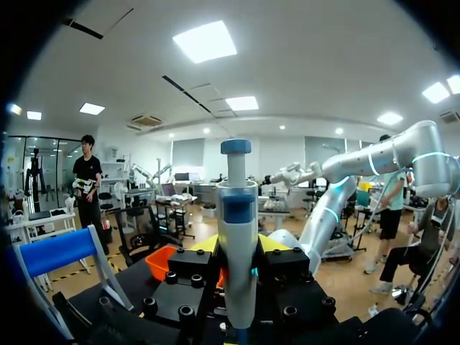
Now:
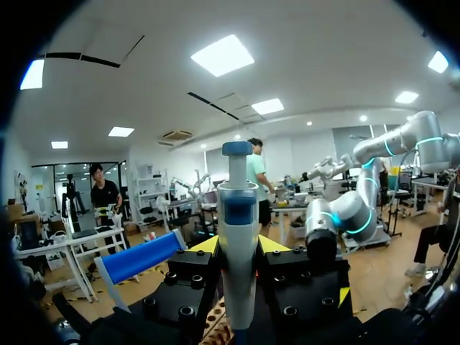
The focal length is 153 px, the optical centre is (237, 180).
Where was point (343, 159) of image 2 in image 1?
[312, 167]
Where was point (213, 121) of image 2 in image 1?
[184, 110]
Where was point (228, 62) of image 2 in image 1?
[210, 50]
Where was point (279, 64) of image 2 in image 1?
[263, 60]
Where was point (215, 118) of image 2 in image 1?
[186, 108]
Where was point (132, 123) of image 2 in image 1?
[104, 100]
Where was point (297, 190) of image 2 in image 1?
[259, 193]
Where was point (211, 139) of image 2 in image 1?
[180, 129]
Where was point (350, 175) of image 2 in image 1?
[316, 184]
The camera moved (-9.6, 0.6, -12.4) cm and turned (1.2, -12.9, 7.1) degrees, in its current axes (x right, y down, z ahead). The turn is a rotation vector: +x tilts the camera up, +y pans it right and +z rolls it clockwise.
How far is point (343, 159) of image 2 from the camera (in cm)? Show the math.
Match in image 1: (312, 167)
Lens distortion: too large to triangulate
Depth by eye ≈ 138.4 cm
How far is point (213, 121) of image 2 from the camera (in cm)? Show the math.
Match in image 1: (184, 110)
Lens distortion: too large to triangulate
Depth by eye ≈ 353.0 cm
